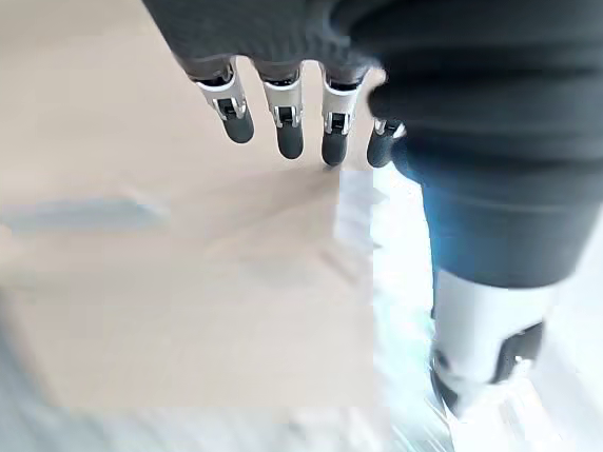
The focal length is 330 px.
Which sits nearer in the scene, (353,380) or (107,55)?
(107,55)

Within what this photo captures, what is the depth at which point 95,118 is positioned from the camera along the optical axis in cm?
57.4

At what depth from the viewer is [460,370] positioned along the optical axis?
152mm

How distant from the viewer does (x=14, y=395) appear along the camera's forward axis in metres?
0.815

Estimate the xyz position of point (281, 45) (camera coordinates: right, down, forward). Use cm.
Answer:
(-0.4, -3.5, 6.7)

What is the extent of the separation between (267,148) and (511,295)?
1.593 feet

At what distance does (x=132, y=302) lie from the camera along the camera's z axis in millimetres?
680

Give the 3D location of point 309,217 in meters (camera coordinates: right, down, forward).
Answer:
(0.014, -0.014, 0.561)

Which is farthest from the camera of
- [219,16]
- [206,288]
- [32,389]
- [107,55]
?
[32,389]

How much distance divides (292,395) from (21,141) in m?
0.694

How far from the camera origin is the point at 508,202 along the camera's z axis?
0.060 meters

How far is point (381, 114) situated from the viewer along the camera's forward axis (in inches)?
2.55

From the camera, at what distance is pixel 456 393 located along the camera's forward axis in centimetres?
16.7

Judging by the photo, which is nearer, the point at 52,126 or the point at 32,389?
the point at 52,126

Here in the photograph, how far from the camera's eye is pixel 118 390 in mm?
762

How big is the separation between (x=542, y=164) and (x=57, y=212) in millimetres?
772

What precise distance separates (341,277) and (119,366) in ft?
1.774
